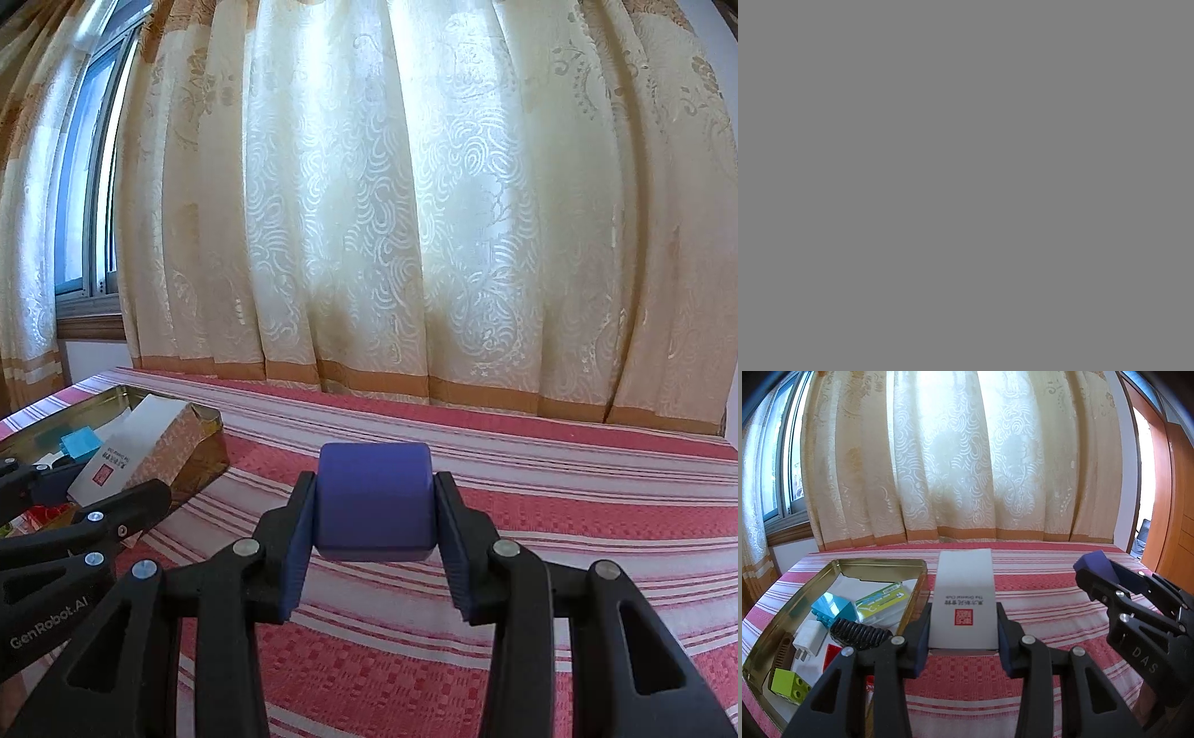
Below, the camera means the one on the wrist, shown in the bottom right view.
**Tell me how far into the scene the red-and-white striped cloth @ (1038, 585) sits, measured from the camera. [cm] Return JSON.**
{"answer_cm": 28.7}

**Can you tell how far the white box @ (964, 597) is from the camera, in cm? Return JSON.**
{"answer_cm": 10.7}

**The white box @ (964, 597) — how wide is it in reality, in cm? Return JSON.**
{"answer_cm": 4.0}

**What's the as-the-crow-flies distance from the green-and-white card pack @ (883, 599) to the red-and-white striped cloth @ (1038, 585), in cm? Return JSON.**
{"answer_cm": 25.2}

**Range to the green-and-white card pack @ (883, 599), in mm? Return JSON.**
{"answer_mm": 199}

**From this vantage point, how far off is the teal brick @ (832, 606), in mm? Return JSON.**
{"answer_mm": 175}

